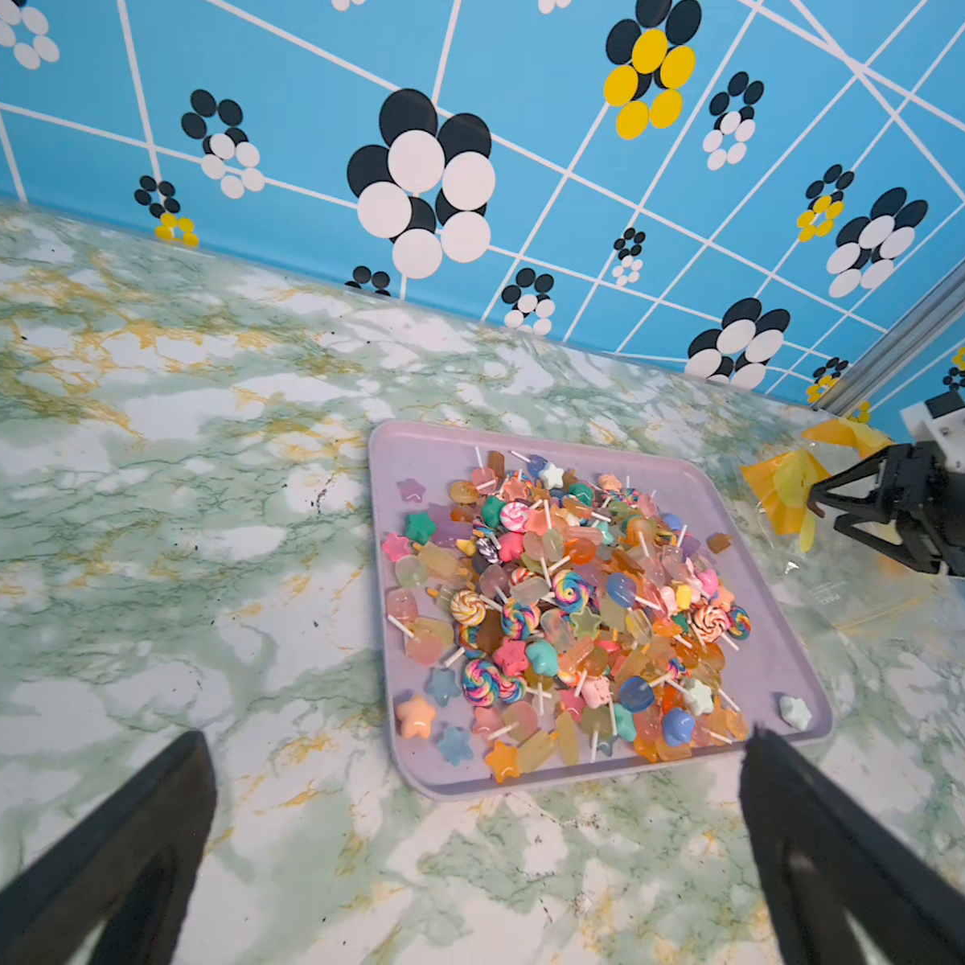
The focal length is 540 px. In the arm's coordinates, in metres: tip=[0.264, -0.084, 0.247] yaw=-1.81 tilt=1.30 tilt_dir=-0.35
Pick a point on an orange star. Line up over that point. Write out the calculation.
Orange star: at (502, 758)
Where the gripper would land: (269, 939)
Error right in the image ≈ 0.117 m
Error up in the image ≈ 0.084 m
Image right, in the arm's axes = (cos(yaw), sin(yaw)) = (cos(-1.81), sin(-1.81)) = (-0.237, -0.972)
Image up, in the arm's axes = (-sin(yaw), cos(yaw)) = (0.972, -0.237)
Move = error right × image right + error up × image up = 0.117 × (-0.237, -0.972) + 0.084 × (0.972, -0.237) = (0.054, -0.134) m
Goal = tip + move = (0.264, -0.084) + (0.054, -0.134) = (0.318, -0.218) m
Length of the move = √(0.054² + (-0.134)²) = 0.144 m
Lined up before the move (within 0.02 m)? 0.144 ≥ 0.02, so no
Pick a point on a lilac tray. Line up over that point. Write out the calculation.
Lilac tray: at (416, 450)
Where the gripper would land: (269, 939)
Error right in the image ≈ 0.045 m
Error up in the image ≈ 0.308 m
Image right, in the arm's axes = (cos(yaw), sin(yaw)) = (cos(-1.81), sin(-1.81)) = (-0.237, -0.972)
Image up, in the arm's axes = (-sin(yaw), cos(yaw)) = (0.972, -0.237)
Move = error right × image right + error up × image up = 0.045 × (-0.237, -0.972) + 0.308 × (0.972, -0.237) = (0.289, -0.117) m
Goal = tip + move = (0.264, -0.084) + (0.289, -0.117) = (0.553, -0.201) m
Length of the move = √(0.289² + (-0.117)²) = 0.312 m
Lined up before the move (within 0.02 m)? 0.312 ≥ 0.02, so no
